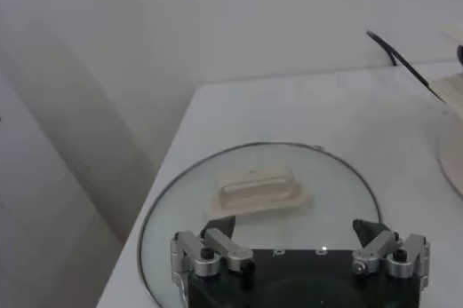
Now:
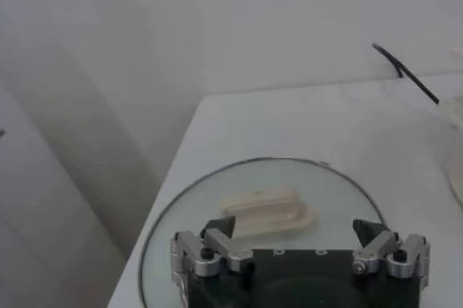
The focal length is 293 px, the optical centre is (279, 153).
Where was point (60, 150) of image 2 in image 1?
[56, 141]
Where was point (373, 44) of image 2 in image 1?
[367, 32]
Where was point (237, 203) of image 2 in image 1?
[233, 182]
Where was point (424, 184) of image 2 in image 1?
[416, 166]
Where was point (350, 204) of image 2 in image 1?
[345, 187]
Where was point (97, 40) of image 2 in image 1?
[91, 28]
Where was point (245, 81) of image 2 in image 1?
[241, 69]
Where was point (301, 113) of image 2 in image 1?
[296, 100]
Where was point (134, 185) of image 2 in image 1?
[131, 176]
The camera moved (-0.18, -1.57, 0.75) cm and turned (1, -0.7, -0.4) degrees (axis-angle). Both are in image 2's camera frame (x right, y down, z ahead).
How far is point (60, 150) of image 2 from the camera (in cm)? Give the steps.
Same point in image 1: (56, 141)
Lens distortion: small
With the camera's turn undone = (56, 141) rotated by (-1, 0.7, 0.4) degrees = (62, 145)
Shift in y = 145 − 150 = -5 px, too small to triangulate
Depth ≈ 72.8 cm
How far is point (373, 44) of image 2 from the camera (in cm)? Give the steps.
Same point in image 1: (367, 32)
Lens distortion: small
With the camera's turn undone = (367, 32) rotated by (-1, 0.7, 0.4) degrees = (371, 38)
Shift in y = 38 − 44 = -6 px, too small to triangulate
Depth ≈ 60.5 cm
